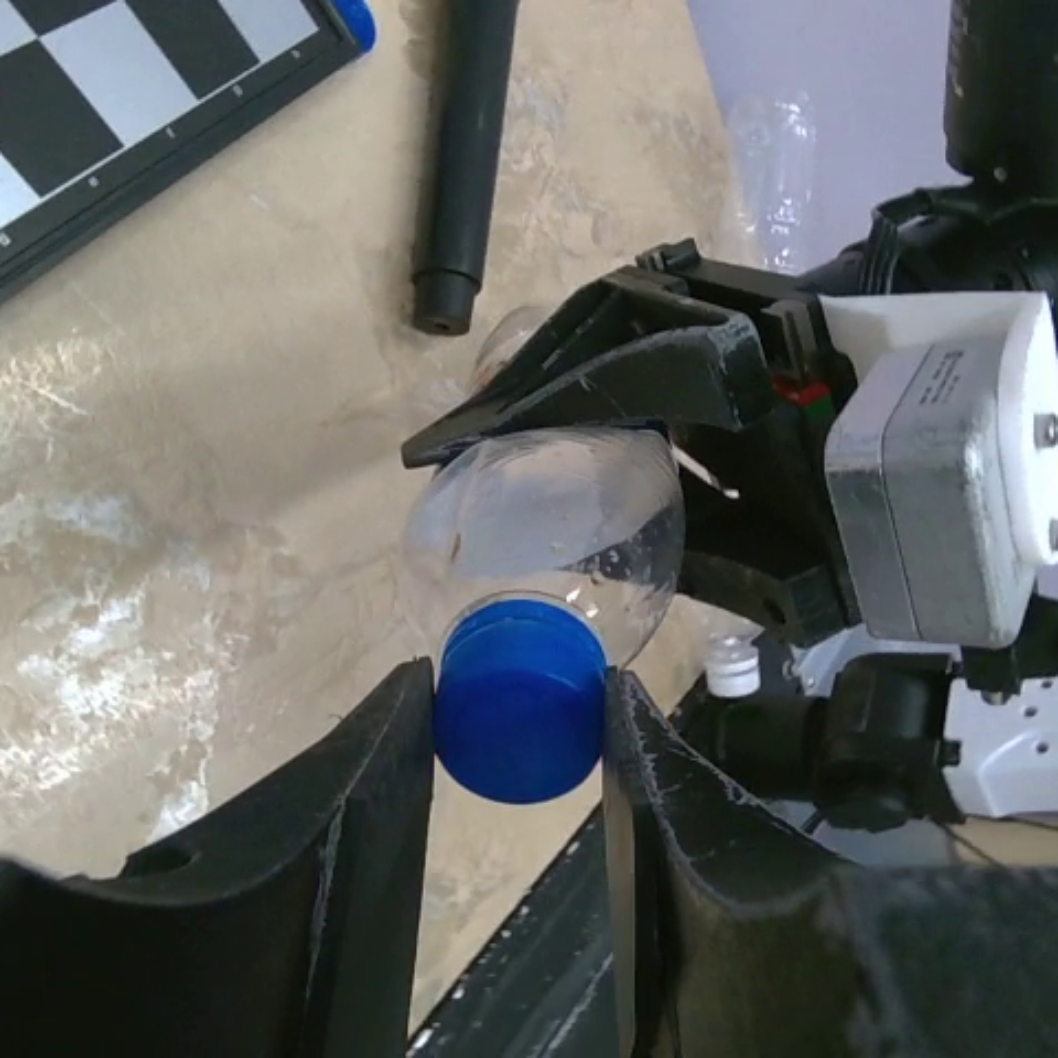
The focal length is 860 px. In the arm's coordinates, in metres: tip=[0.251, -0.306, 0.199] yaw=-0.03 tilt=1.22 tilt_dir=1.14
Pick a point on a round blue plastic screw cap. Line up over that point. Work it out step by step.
Round blue plastic screw cap: at (516, 721)
Where the gripper would land: (101, 690)
Offset right in the picture: about -0.009 m (measured parallel to the ground, though from here the point appears right of the landing spot)
Offset up in the picture: about -0.007 m
Picture right, in the arm's axes = (cos(yaw), sin(yaw)) = (cos(-0.03), sin(-0.03)) = (1.000, -0.030)
Picture up, in the arm's axes = (-sin(yaw), cos(yaw)) = (0.030, 1.000)
Move = offset right * picture right + offset up * picture up = -0.009 * (1.000, -0.030) + (-0.007) * (0.030, 1.000) = (-0.009, -0.007) m
New position = tip + move = (0.251, -0.306) + (-0.009, -0.007) = (0.242, -0.313) m
Length of the move = sqrt((-0.009)^2 + (-0.007)^2) = 0.011 m
Already lined up (within 0.02 m)? 0.011 < 0.02, so yes
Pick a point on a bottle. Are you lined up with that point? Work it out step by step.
Bottle: at (545, 538)
Where the gripper would land: (101, 690)
Offset right in the picture: about 0.017 m
Offset up in the picture: about 0.028 m
Picture right, in the arm's axes = (cos(yaw), sin(yaw)) = (cos(-0.03), sin(-0.03)) = (1.000, -0.030)
Picture up, in the arm's axes = (-sin(yaw), cos(yaw)) = (0.030, 1.000)
Move = offset right * picture right + offset up * picture up = 0.017 * (1.000, -0.030) + 0.028 * (0.030, 1.000) = (0.018, 0.027) m
New position = tip + move = (0.251, -0.306) + (0.018, 0.027) = (0.269, -0.279) m
Length of the move = sqrt(0.018^2 + 0.027^2) = 0.032 m
Lined up (within 0.02 m)? 0.032 >= 0.02, so no
